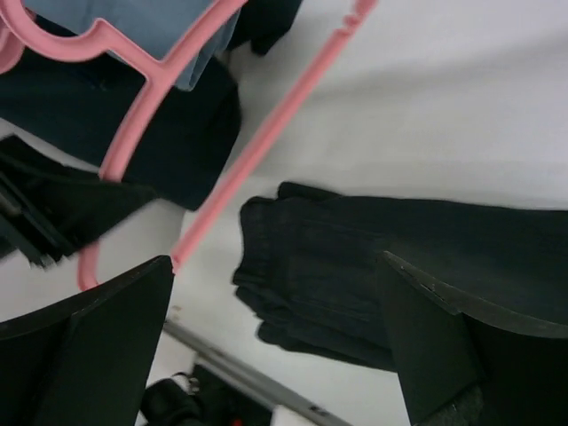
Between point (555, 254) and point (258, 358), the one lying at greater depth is point (258, 358).
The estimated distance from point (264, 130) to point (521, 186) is 0.39 meters.
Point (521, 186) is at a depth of 0.35 meters.
